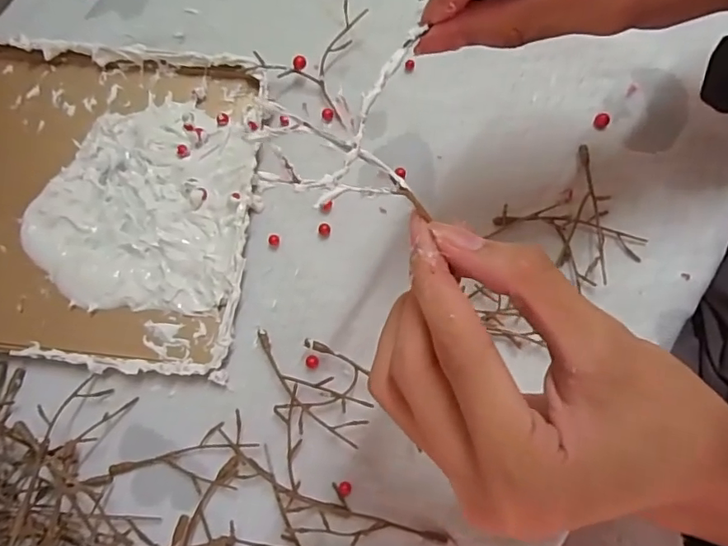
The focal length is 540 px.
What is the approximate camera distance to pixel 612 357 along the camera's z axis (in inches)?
6.36

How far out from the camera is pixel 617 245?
1.014ft

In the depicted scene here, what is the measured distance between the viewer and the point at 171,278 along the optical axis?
0.307 metres

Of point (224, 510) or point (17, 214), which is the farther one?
point (17, 214)

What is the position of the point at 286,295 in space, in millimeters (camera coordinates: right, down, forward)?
(-45, 13, 309)

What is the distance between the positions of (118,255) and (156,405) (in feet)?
0.296

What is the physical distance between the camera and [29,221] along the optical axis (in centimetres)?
31.6

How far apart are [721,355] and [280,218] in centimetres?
34.8

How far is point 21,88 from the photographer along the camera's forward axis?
0.338 metres

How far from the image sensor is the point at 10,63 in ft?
1.112

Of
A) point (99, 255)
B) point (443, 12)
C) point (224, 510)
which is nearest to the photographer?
point (443, 12)

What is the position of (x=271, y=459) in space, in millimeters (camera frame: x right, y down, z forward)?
(-49, 100, 287)

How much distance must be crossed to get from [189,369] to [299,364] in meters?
0.059

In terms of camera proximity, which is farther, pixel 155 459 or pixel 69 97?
pixel 69 97

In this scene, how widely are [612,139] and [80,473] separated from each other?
354 mm

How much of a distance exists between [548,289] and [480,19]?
9.3cm

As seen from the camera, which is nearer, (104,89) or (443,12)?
(443,12)

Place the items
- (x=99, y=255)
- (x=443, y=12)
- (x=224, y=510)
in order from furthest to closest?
(x=99, y=255) > (x=224, y=510) > (x=443, y=12)

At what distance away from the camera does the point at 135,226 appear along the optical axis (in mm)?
318

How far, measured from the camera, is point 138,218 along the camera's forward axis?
31.9 centimetres

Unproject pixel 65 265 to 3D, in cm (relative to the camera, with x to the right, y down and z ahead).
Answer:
(-17.4, -0.4, 31.3)

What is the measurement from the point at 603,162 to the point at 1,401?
367mm

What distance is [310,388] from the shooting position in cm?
28.9
